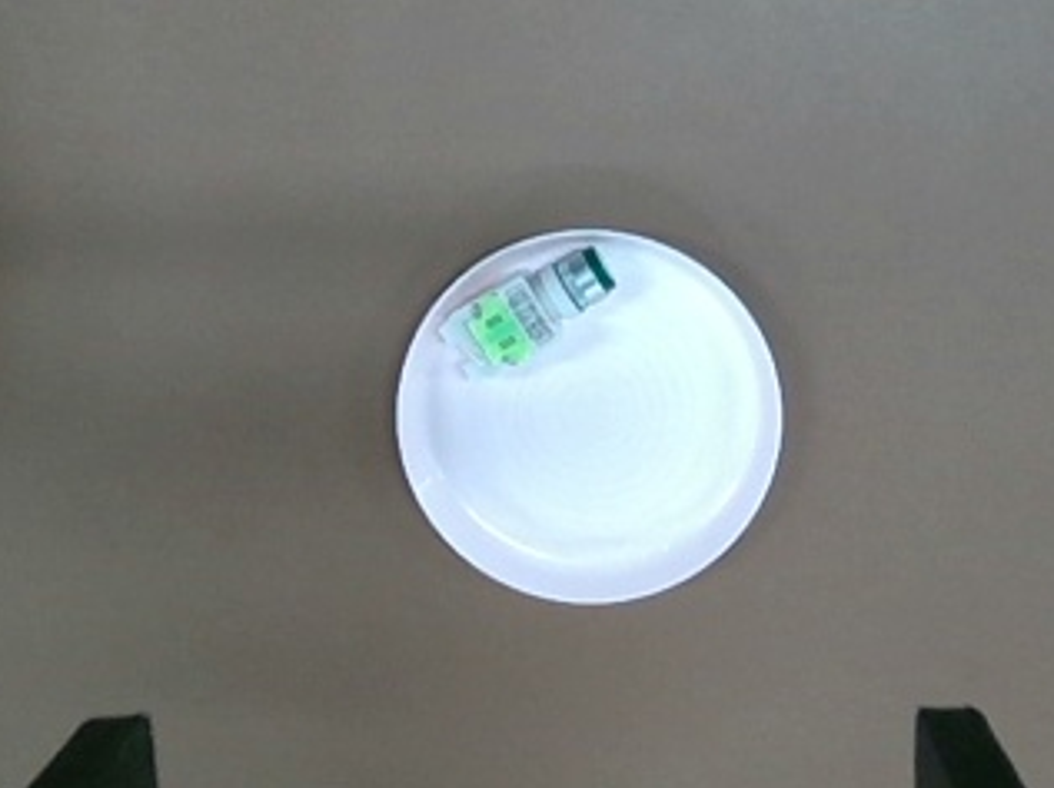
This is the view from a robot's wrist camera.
Query: The pink plate width?
[A] 22.8 in [B] 7.3 in [C] 40.3 in [D] 12.9 in
Result: B
